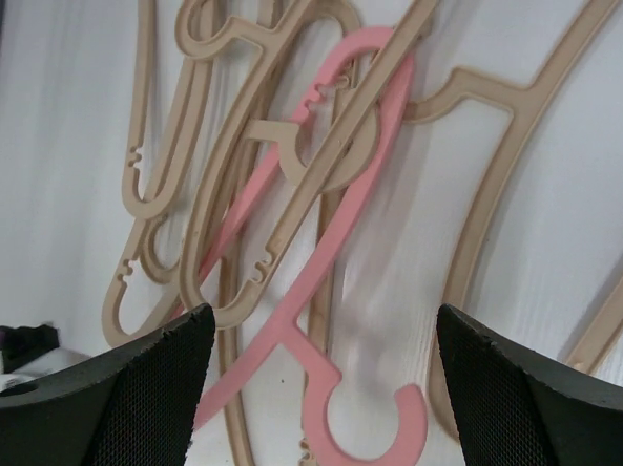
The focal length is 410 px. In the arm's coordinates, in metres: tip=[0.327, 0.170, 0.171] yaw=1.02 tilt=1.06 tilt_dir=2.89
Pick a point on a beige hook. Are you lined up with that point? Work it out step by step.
Beige hook: at (526, 104)
Spot straight below the gripper: (429, 306)
Offset right in the image ≈ 0.068 m
Offset up in the image ≈ 0.128 m
Image right, in the arm's axes = (cos(yaw), sin(yaw)) = (cos(1.02), sin(1.02)) = (0.523, 0.852)
Image up, in the arm's axes = (-sin(yaw), cos(yaw)) = (-0.852, 0.523)
Move = offset right × image right + offset up × image up = 0.068 × (0.523, 0.852) + 0.128 × (-0.852, 0.523) = (-0.073, 0.125) m
Target = tip + move = (0.327, 0.170) + (-0.073, 0.125) = (0.254, 0.295) m
Length of the move = √((-0.073)² + 0.125²) = 0.145 m
Lined up (within 0.02 m)? 0.145 ≥ 0.02, so no
